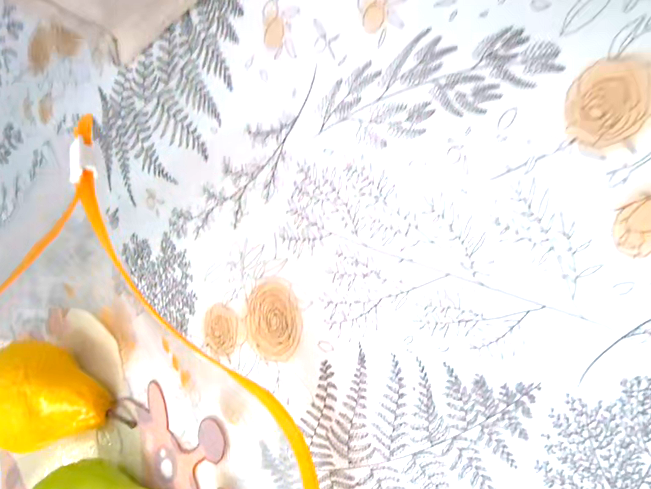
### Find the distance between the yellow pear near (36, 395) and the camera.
13.9 inches.

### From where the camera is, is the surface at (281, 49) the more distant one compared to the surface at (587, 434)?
Yes.

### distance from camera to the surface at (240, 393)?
12.0 inches.

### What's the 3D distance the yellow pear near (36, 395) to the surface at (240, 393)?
5.6 inches.

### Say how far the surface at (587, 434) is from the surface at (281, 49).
8.3 inches.

